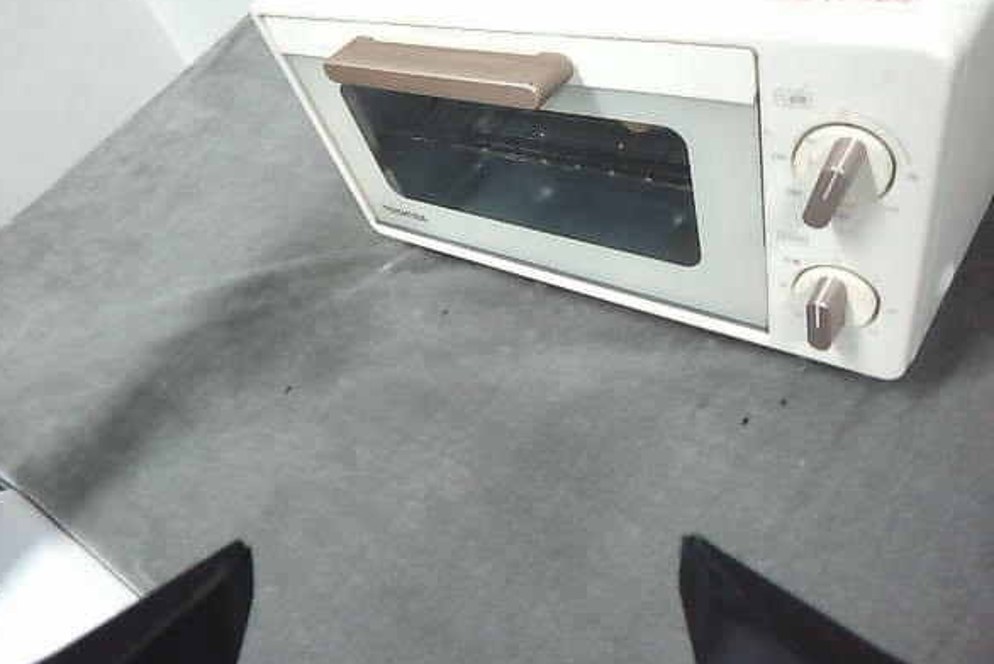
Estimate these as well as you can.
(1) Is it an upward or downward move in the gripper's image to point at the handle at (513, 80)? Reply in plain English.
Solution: To point straight at the handle at (513, 80), the robot's hand shifts in its camera picture up.
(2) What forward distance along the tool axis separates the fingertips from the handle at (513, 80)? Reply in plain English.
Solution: The forward distance from the fingertips along the gripper's pointing direction to the handle at (513, 80) is 244 mm.
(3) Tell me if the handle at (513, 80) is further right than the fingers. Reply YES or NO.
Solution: YES
